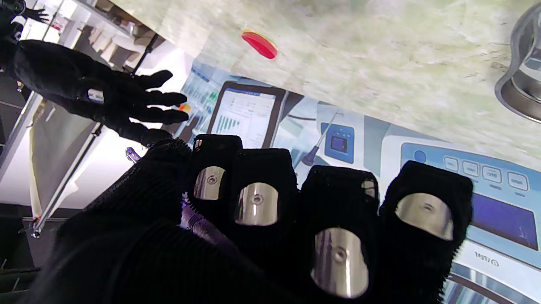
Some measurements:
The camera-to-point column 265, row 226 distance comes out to 66 millimetres.
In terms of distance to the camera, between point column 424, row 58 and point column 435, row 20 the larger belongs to point column 424, row 58.
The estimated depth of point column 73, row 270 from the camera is 47 millimetres.
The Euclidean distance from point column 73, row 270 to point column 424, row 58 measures 340 millimetres.
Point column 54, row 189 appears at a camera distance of 1402 millimetres.
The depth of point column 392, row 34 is 253 millimetres.
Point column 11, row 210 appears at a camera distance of 3032 millimetres.
